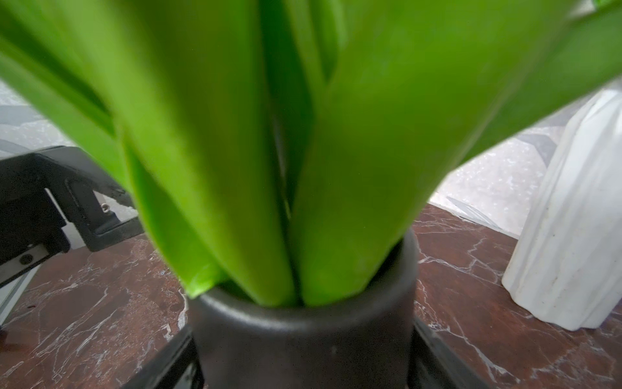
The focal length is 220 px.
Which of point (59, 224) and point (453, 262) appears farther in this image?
point (453, 262)

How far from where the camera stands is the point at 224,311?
0.057m

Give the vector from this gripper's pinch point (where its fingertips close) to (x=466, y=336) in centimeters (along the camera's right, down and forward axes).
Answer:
(18.0, 9.2, 14.3)

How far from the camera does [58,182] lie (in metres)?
0.134

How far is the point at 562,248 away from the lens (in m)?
0.210

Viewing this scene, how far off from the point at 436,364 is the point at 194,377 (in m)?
0.081

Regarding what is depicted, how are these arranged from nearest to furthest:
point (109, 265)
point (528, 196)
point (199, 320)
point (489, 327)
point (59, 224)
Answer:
point (199, 320) < point (59, 224) < point (489, 327) < point (528, 196) < point (109, 265)

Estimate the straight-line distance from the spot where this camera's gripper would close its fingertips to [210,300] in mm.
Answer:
49

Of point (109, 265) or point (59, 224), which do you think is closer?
point (59, 224)

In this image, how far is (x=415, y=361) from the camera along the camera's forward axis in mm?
79

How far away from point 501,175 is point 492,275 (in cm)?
18.0

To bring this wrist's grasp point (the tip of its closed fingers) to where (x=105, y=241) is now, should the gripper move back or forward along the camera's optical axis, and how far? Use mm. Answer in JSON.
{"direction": "forward", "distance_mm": 52}

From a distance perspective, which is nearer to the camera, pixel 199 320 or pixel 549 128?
pixel 199 320

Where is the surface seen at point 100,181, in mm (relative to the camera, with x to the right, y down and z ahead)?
(-117, -8, 126)

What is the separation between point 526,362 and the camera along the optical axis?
0.696 feet

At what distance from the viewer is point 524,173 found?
0.352 m

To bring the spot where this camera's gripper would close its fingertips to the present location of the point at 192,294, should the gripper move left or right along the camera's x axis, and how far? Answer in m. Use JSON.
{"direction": "left", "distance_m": 0.029}

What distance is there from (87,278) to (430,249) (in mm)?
580

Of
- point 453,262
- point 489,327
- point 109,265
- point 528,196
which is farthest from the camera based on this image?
point 109,265

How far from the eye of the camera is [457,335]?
23.9 cm

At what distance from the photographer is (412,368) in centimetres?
7.9

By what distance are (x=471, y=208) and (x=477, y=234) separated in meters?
0.089

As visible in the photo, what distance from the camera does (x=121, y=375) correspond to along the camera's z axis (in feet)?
0.792

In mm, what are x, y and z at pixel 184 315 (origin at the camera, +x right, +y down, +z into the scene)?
(-160, 152, 297)

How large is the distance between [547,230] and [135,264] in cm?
58.5

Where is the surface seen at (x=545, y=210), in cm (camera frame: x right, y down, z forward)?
(24.4, 1.3, 21.9)

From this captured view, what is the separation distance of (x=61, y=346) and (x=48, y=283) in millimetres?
175
